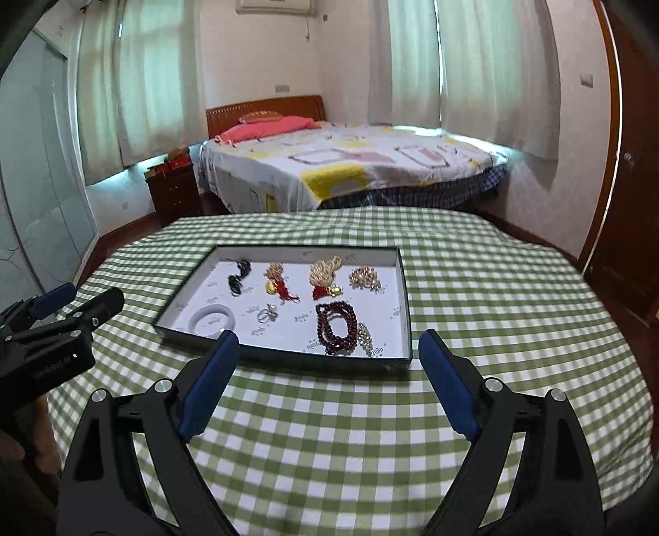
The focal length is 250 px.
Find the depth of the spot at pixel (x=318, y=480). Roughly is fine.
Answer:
16 centimetres
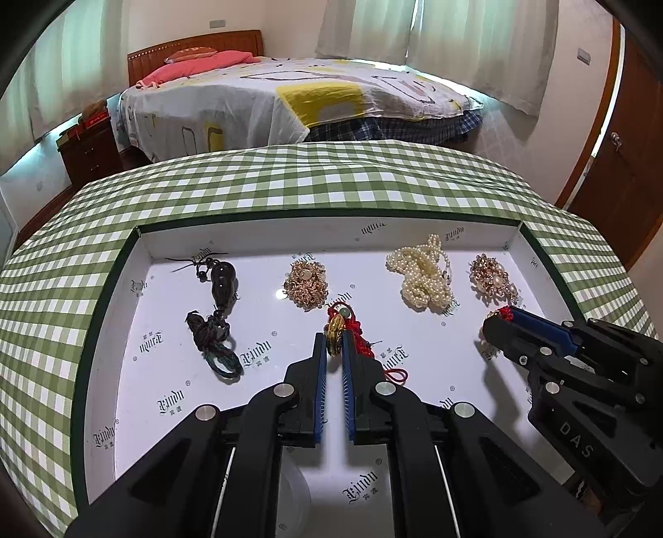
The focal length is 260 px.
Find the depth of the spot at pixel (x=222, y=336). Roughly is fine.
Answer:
13 centimetres
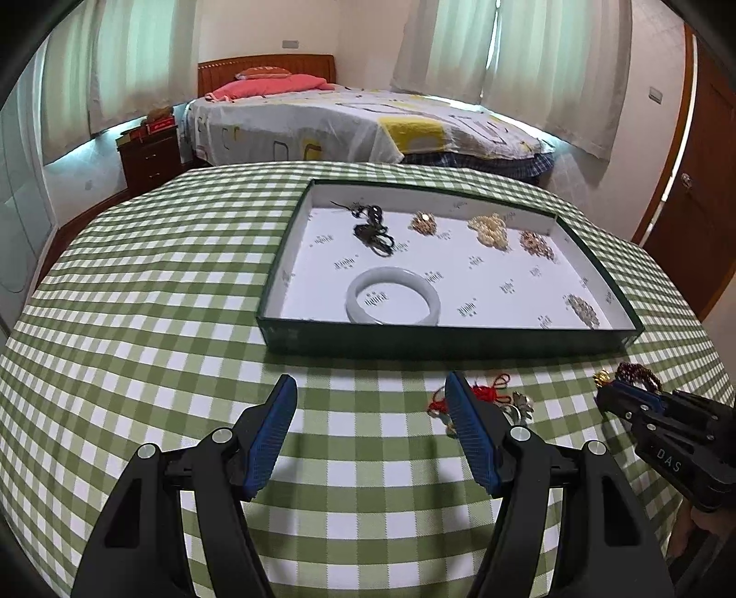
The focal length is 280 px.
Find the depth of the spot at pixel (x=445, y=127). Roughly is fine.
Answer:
61 centimetres
